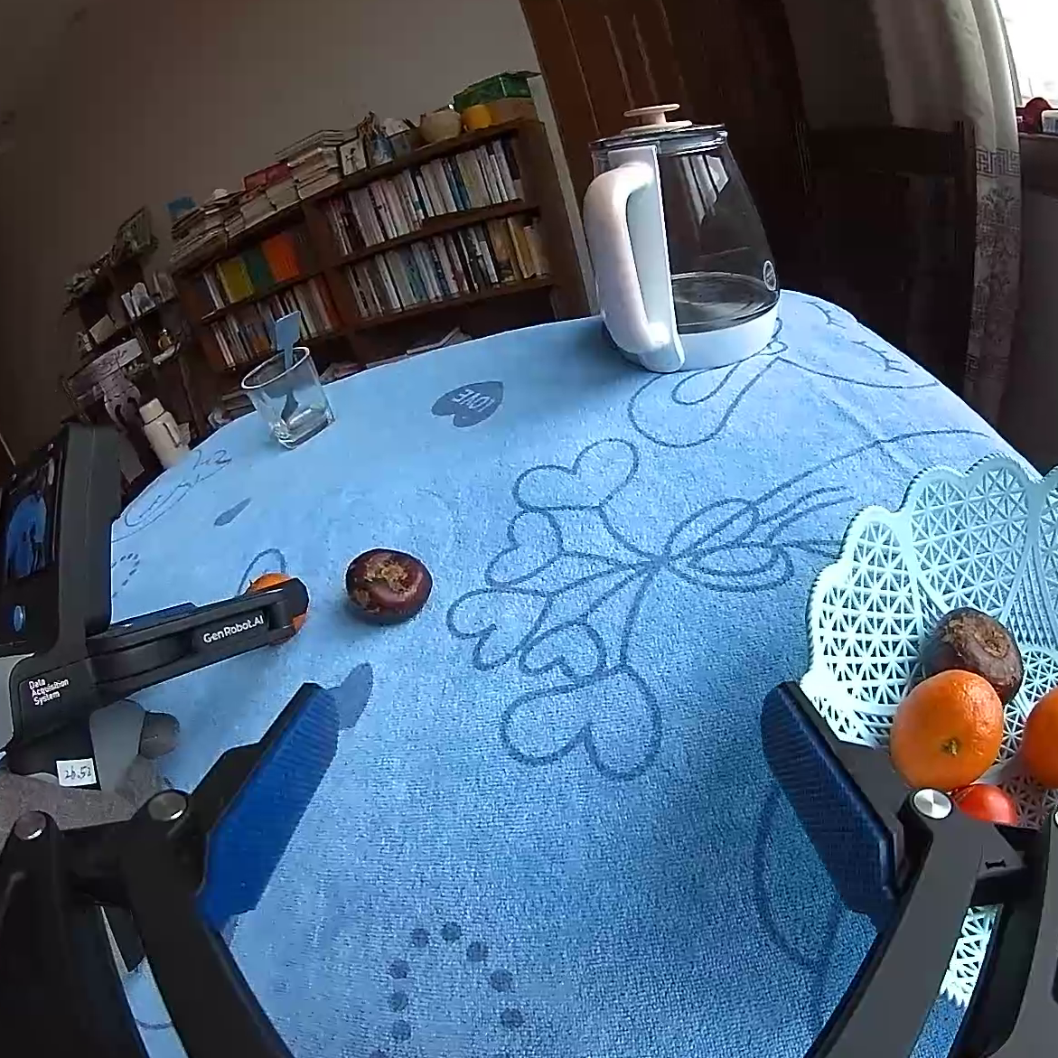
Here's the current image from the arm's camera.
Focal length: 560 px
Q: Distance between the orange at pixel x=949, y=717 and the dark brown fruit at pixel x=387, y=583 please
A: 24.2 centimeters.
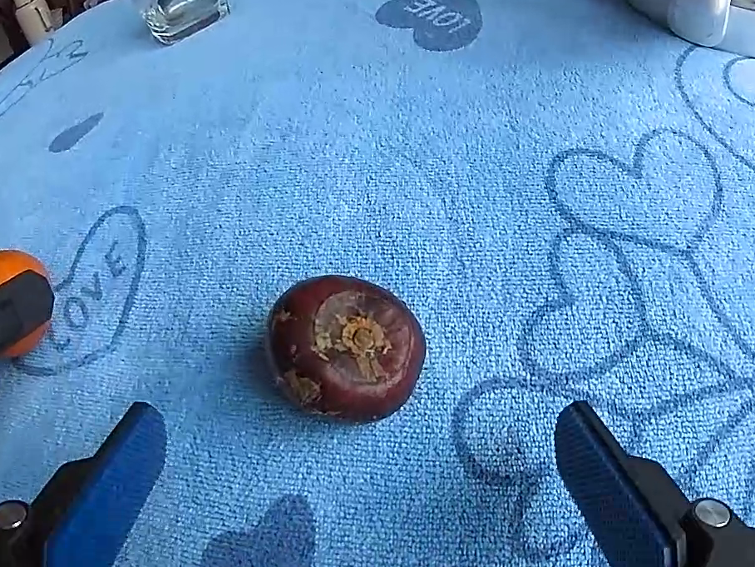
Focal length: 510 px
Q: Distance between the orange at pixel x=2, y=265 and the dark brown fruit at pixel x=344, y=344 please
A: 12.5 centimeters.
